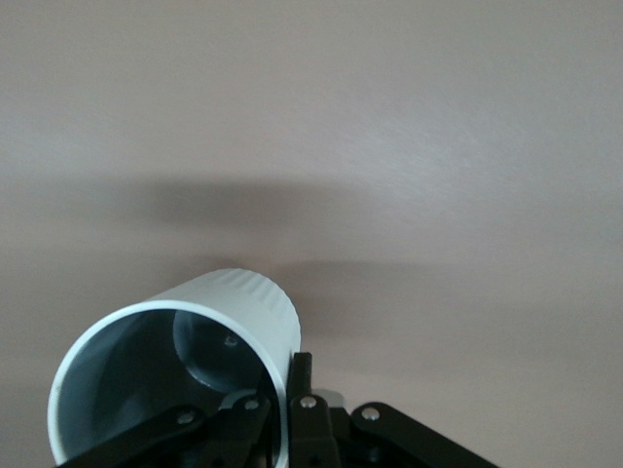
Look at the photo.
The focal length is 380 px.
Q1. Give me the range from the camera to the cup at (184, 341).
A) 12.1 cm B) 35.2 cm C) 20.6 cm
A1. C

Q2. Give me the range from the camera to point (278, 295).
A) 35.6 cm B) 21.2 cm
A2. B

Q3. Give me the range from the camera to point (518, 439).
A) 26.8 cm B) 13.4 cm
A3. A

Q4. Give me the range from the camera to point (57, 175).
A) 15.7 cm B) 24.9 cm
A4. B

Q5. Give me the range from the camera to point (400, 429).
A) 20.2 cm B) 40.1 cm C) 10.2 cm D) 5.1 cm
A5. C

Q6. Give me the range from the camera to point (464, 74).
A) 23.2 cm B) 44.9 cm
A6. A

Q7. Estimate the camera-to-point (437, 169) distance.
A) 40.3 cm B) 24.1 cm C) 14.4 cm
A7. B

